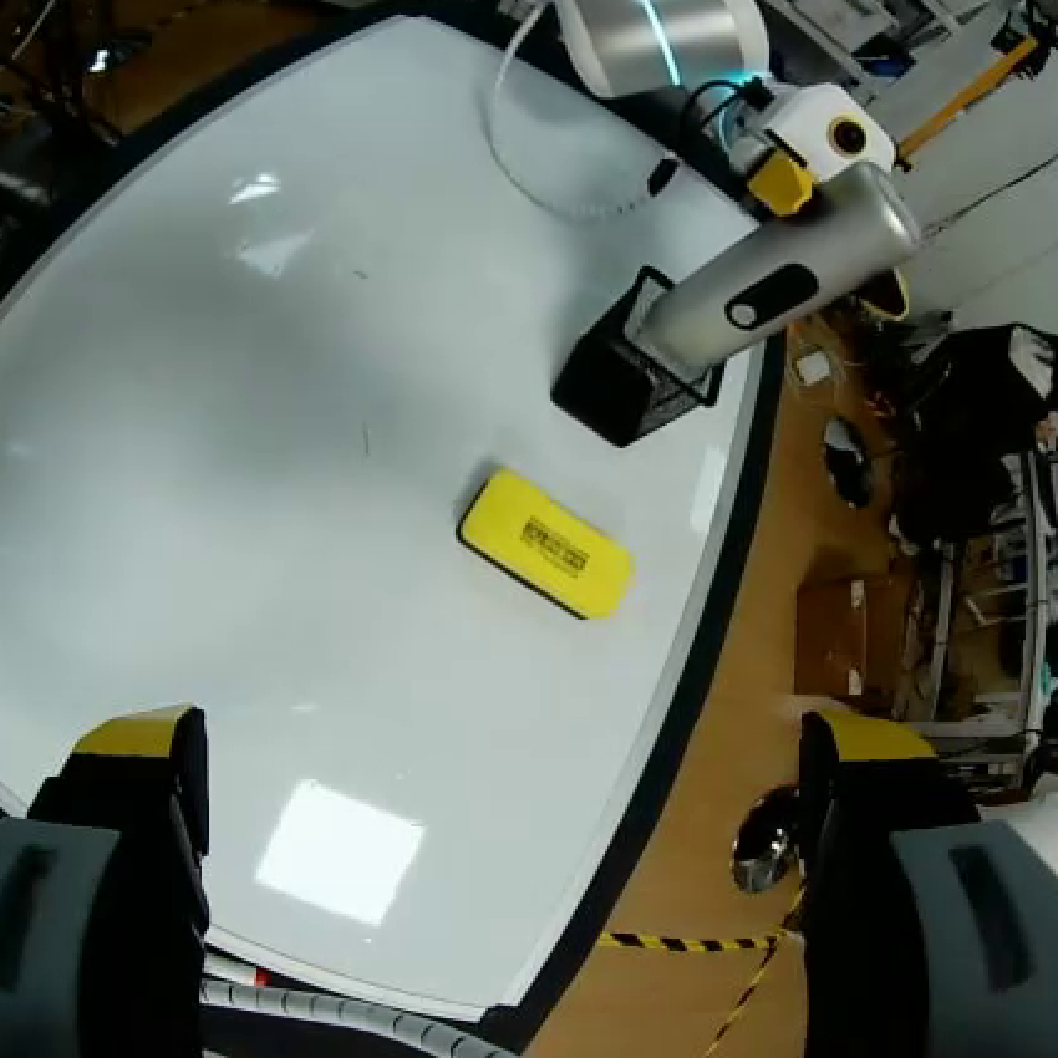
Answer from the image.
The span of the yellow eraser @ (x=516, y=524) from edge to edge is 52 mm.
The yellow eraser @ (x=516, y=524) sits 317 mm from the camera.
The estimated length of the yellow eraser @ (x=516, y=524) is 111 mm.
